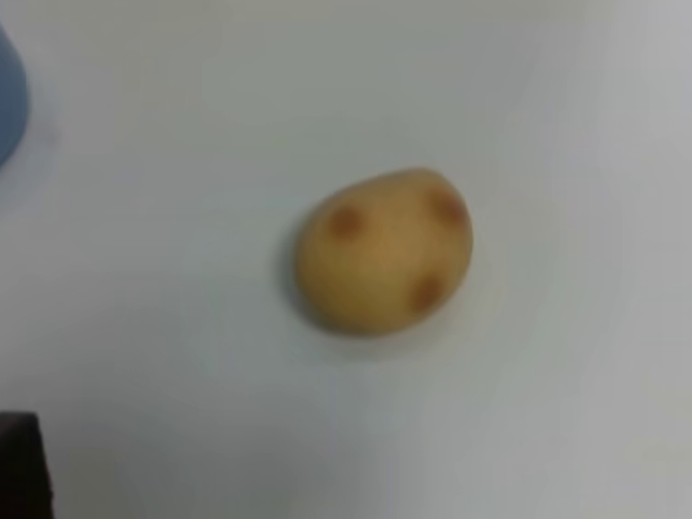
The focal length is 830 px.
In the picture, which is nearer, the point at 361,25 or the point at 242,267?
the point at 242,267

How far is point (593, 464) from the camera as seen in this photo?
332 millimetres

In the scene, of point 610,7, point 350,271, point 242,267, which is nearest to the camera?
point 350,271

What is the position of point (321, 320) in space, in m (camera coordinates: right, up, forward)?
(-0.010, -0.027, 0.363)

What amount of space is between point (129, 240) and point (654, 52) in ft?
0.885

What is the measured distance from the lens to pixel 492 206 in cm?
38.2

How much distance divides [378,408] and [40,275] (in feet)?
0.531

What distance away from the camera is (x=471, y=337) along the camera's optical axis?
35.6cm

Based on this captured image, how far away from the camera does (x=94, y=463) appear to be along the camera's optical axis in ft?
1.125

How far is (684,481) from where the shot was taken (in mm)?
328

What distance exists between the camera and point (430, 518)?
1.076 ft

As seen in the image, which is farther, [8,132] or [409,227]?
[8,132]

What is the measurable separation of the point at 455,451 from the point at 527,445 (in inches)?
1.16

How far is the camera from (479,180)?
1.274 ft

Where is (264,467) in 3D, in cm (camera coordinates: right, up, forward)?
(-3.3, -8.4, 33.9)

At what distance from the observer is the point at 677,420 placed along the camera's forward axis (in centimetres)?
33.7

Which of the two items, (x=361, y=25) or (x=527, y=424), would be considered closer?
(x=527, y=424)

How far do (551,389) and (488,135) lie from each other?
4.99 inches

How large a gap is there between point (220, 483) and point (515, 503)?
0.117 metres

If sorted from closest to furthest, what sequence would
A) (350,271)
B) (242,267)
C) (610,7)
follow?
(350,271) → (242,267) → (610,7)

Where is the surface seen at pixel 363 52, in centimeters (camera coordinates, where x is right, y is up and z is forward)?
(0.9, 10.4, 42.4)

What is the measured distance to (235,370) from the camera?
356 millimetres

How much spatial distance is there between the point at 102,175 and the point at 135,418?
0.120 metres
